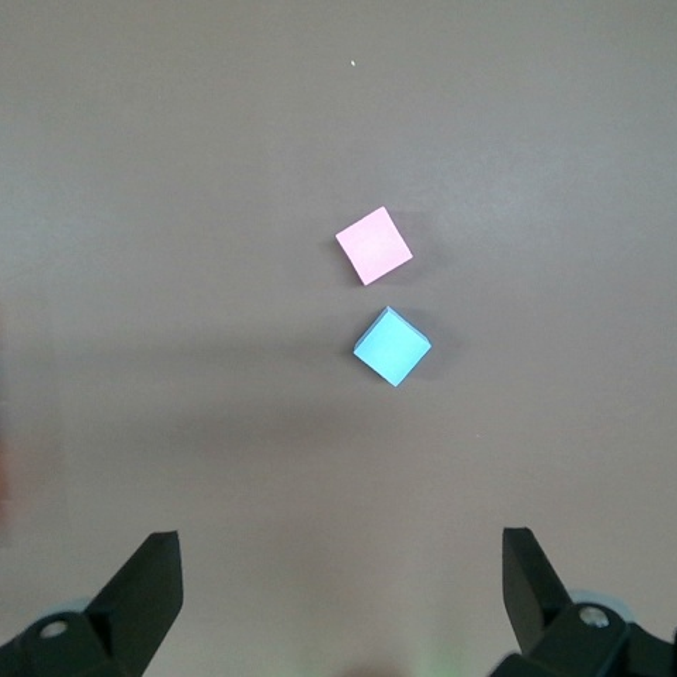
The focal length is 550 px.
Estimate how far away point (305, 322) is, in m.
0.645
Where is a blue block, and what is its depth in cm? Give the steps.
Location: (392, 346)
Edges: (370, 328), (413, 365)
Apparent span = √((413 − 370)² + (365 − 328)²) = 57 px
Physical span ≈ 6.1 cm
Distance = focal length × physical span / apparent span = 550 × 6.1 / 57 = 58.9 cm
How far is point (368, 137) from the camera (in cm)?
61.0
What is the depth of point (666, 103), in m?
0.597
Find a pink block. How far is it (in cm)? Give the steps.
Location: (373, 246)
Edges: (359, 221), (389, 271)
Apparent span = √((389 − 359)² + (271 − 221)²) = 58 px
Physical span ≈ 6.0 cm
Distance = focal length × physical span / apparent span = 550 × 6.0 / 58 = 56.9 cm
